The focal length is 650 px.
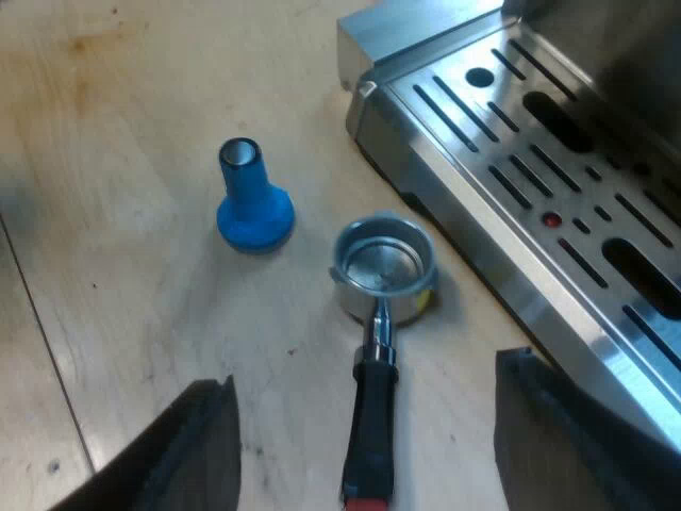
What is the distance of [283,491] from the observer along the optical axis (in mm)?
345

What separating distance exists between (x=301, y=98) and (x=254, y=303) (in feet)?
0.595

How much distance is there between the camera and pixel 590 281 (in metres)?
0.346

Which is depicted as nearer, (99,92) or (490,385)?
(490,385)

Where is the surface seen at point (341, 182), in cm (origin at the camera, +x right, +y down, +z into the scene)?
(-0.7, -5.9, 45.6)

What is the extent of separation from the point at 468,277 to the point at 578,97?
134 millimetres

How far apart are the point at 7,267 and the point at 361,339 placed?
0.232 meters

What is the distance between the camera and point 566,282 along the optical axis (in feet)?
1.137

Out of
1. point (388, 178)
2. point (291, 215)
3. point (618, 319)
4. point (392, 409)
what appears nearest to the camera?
point (618, 319)

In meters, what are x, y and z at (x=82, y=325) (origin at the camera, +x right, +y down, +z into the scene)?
(-0.163, 0.035, 0.398)

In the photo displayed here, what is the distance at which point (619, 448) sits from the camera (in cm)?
8.3

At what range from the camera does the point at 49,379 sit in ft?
1.244

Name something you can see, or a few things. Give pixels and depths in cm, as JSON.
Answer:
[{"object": "espresso machine", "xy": [532, 159], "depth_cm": 39.1}, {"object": "blue tamper", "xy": [253, 202], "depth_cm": 39.9}]

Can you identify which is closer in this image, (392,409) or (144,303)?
(392,409)

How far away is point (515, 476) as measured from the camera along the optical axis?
112mm

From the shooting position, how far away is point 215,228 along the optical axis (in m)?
0.436

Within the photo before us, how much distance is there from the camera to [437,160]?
394 millimetres

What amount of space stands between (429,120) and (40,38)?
1.129 feet
